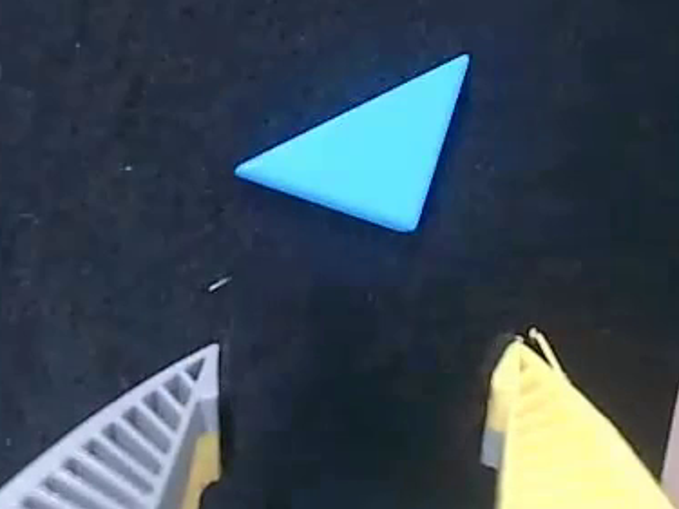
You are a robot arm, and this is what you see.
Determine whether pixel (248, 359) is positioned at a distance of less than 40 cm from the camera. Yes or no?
Yes
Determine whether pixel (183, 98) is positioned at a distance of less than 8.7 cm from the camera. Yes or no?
No
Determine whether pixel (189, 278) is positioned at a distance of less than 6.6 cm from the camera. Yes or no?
No
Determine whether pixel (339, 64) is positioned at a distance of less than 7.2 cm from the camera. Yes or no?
No
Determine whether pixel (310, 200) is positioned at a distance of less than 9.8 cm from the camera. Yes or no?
No
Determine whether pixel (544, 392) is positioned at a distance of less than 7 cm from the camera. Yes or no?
No
